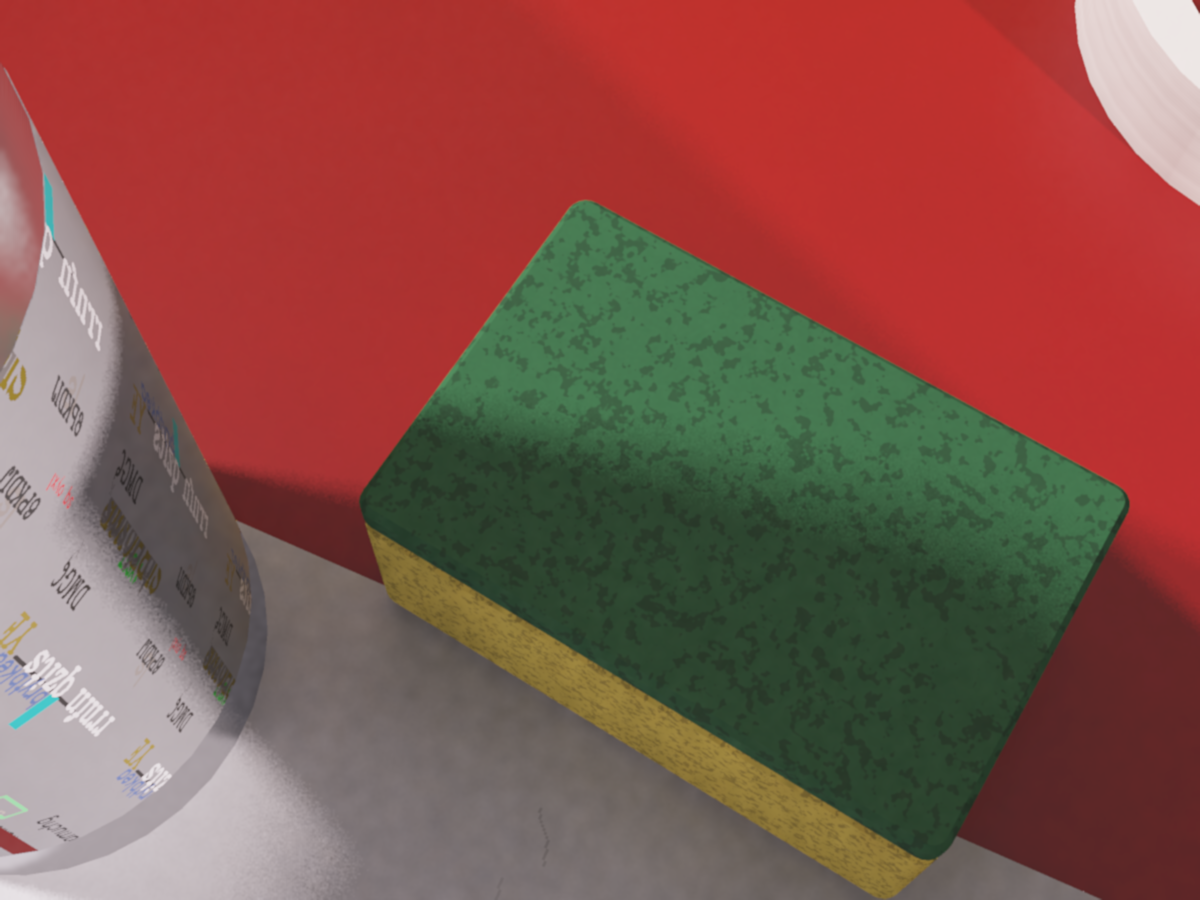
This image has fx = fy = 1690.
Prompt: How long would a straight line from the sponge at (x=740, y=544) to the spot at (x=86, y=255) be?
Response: 0.097 m

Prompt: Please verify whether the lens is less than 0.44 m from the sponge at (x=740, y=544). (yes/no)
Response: Yes

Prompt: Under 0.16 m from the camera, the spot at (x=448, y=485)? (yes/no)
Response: No

